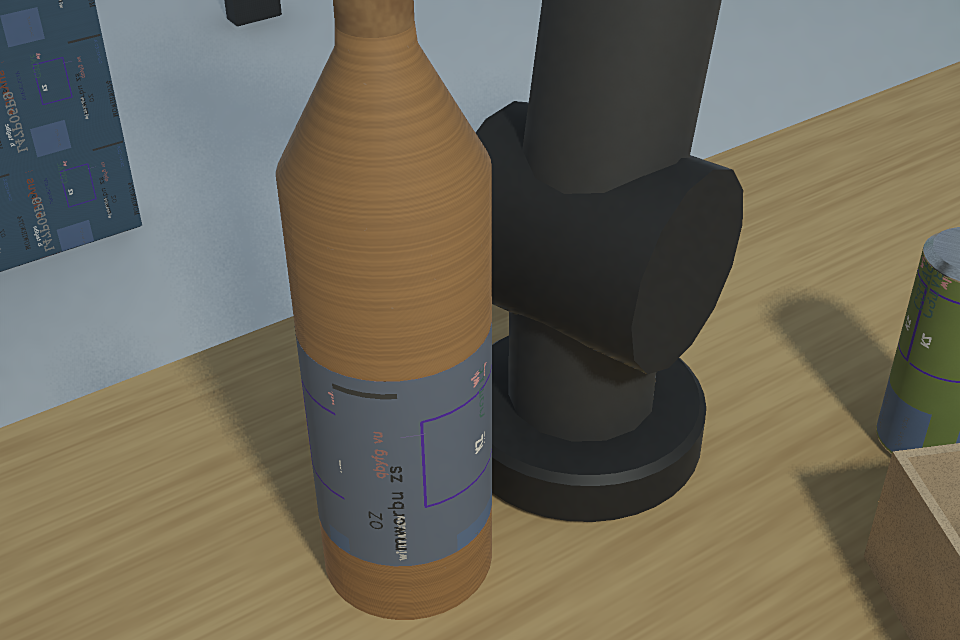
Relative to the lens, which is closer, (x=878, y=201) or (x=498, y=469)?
(x=498, y=469)

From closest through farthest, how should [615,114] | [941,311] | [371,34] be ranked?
[371,34]
[615,114]
[941,311]

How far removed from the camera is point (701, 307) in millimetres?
612

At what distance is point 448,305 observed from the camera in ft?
1.59

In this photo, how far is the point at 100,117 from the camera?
6.395ft

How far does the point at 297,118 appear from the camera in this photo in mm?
2421

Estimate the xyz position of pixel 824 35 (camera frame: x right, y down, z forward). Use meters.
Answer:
(0.790, -0.653, 2.726)

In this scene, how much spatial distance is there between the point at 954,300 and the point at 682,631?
0.22m

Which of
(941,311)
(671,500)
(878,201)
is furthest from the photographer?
(878,201)

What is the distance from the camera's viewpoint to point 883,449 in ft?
2.25

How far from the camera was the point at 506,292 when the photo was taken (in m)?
0.59

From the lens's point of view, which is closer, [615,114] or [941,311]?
[615,114]

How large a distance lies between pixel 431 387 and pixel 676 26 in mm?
191

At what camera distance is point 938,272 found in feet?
1.98

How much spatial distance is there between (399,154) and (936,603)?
32.6cm

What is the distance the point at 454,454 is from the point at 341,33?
19.6cm

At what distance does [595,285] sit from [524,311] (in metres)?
0.06

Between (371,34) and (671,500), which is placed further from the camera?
(671,500)

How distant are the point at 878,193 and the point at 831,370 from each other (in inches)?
8.99

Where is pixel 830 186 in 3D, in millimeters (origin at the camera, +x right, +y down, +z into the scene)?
(271, -103, 920)

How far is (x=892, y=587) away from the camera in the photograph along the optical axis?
0.59 metres

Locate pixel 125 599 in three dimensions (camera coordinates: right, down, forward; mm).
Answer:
(-180, 142, 603)

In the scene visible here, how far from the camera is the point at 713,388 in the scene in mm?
730
